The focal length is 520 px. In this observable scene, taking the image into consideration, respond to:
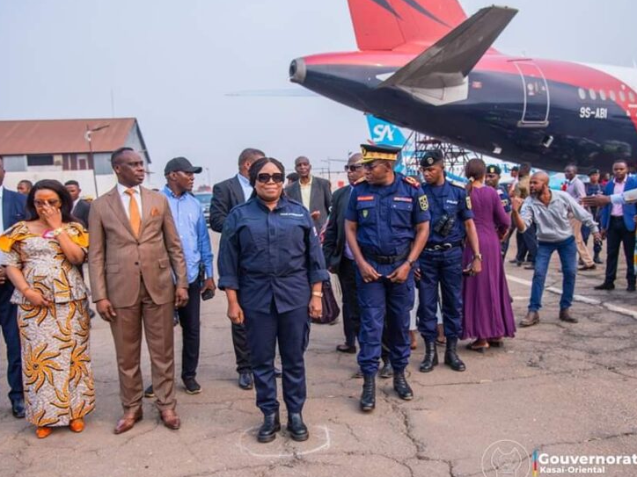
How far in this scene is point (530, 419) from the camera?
342cm

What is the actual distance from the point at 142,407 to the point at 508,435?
101 inches

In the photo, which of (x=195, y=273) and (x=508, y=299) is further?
(x=508, y=299)

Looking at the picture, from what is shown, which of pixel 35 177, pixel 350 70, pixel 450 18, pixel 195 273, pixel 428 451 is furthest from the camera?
pixel 35 177

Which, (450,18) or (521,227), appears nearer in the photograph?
(521,227)

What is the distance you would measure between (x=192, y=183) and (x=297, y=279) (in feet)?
4.72

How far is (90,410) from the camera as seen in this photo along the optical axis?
3.53m

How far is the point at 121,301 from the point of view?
11.1ft

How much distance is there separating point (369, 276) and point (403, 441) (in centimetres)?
111

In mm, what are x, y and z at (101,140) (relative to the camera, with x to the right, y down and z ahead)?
(-18235, -8279, 44038)

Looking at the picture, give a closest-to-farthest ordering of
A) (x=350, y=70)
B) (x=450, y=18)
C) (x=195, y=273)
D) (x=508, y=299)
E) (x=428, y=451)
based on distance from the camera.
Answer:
(x=428, y=451)
(x=195, y=273)
(x=508, y=299)
(x=350, y=70)
(x=450, y=18)

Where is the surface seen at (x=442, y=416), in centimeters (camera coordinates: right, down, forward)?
(84, 120, 353)

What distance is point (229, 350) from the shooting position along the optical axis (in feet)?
17.7

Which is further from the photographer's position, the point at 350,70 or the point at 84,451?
the point at 350,70

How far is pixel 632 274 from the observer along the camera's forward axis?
7325 millimetres

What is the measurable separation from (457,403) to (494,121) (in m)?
8.18

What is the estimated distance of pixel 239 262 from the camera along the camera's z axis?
10.9 feet

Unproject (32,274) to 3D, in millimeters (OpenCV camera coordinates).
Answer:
(-1860, 235, 3395)

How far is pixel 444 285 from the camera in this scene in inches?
178

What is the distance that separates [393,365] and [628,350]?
94.5 inches

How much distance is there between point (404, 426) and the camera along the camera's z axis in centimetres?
340

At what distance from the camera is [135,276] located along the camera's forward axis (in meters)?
3.38

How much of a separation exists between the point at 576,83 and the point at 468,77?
279 centimetres
